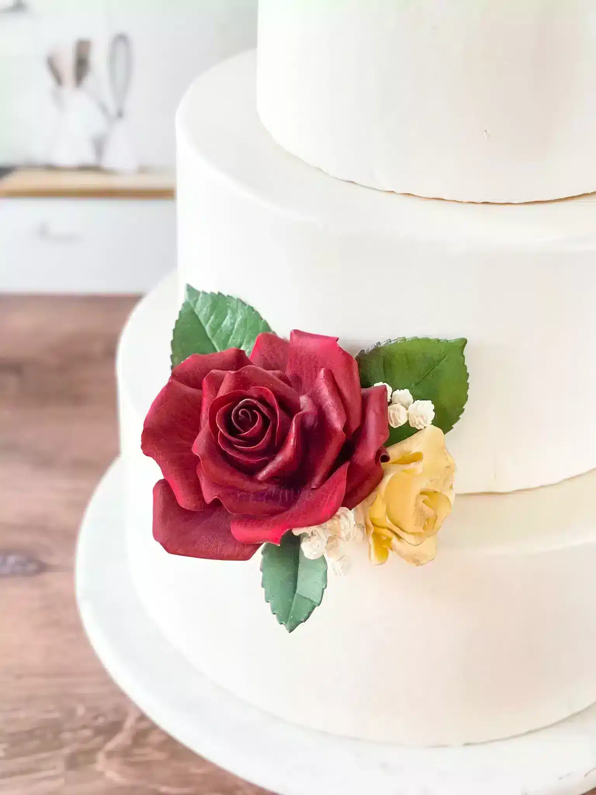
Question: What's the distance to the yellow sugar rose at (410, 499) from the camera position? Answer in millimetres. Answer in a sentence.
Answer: Seen from the camera, the yellow sugar rose at (410, 499) lies at a depth of 467 mm.

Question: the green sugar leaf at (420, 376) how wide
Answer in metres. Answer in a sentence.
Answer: The true width of the green sugar leaf at (420, 376) is 0.04 m.

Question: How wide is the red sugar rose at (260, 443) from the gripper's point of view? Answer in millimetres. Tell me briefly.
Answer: The red sugar rose at (260, 443) measures 89 mm across.

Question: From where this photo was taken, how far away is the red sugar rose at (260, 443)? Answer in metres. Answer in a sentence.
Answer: In this image, the depth of the red sugar rose at (260, 443) is roughly 0.45 m.

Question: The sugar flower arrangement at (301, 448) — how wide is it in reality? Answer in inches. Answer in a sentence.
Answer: The span of the sugar flower arrangement at (301, 448) from edge to edge is 4 in.

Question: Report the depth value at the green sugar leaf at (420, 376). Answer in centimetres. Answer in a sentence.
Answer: The z-distance from the camera to the green sugar leaf at (420, 376) is 49 cm.

